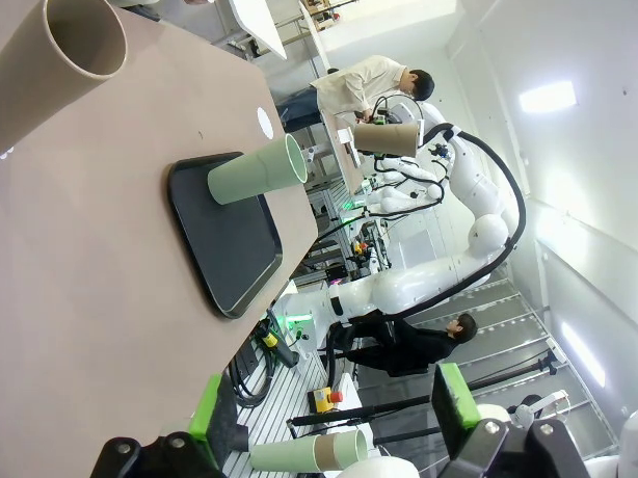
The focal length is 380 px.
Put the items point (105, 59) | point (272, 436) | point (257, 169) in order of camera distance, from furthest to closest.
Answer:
point (272, 436) → point (257, 169) → point (105, 59)

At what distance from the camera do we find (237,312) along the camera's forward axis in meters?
0.590

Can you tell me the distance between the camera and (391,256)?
114.63 inches

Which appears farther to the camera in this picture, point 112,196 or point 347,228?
point 347,228

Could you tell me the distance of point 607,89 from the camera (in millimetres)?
1688

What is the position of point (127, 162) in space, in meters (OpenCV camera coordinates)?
(-0.250, -0.100, 0.440)

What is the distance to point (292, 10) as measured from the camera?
3.719m

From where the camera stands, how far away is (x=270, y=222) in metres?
0.843

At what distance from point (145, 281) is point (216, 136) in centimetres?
38.8

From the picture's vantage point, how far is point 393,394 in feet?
12.623

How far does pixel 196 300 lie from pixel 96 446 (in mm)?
266

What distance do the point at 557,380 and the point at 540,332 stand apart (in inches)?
37.32

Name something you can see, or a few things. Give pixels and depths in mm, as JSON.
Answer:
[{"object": "black tray", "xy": [234, 247], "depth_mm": 661}]

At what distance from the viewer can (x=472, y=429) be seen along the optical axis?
84 millimetres

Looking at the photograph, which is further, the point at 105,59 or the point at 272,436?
the point at 272,436

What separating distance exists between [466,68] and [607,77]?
2840mm

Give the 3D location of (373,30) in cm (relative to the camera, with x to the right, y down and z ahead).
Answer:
(58.3, -223.0, 357.6)

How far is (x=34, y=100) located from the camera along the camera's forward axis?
19.3cm
